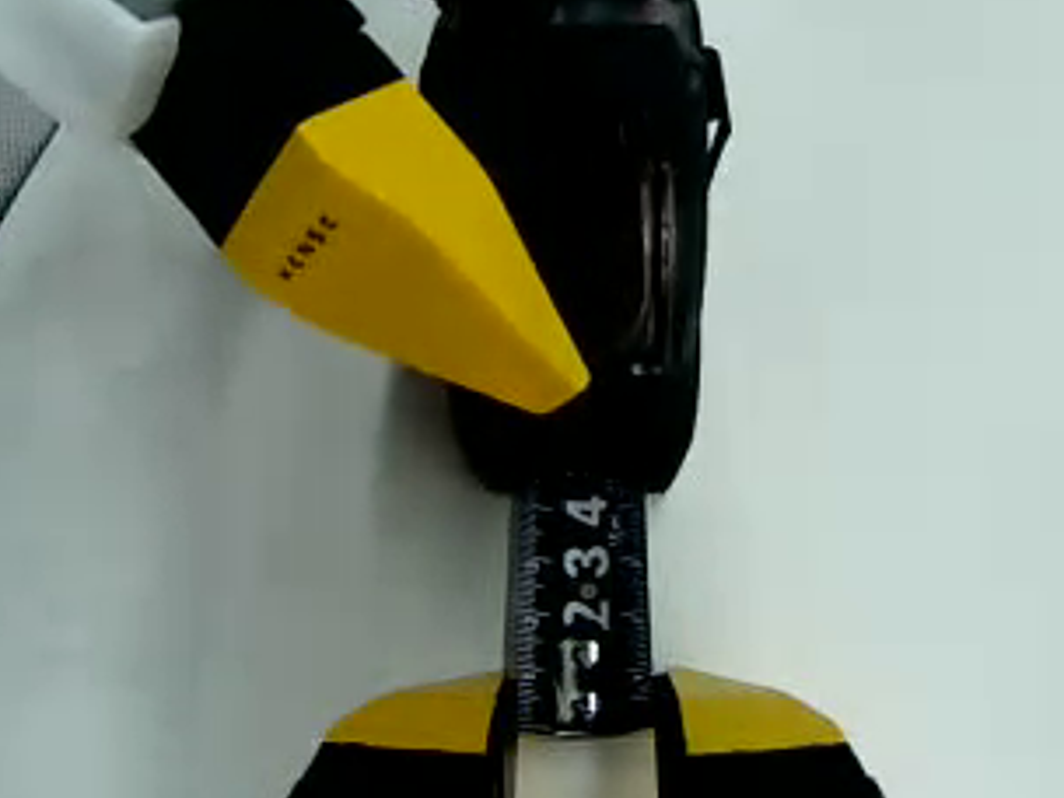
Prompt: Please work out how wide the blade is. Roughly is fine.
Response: 2 centimeters

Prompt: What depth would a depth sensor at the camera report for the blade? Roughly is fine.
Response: 12 centimeters

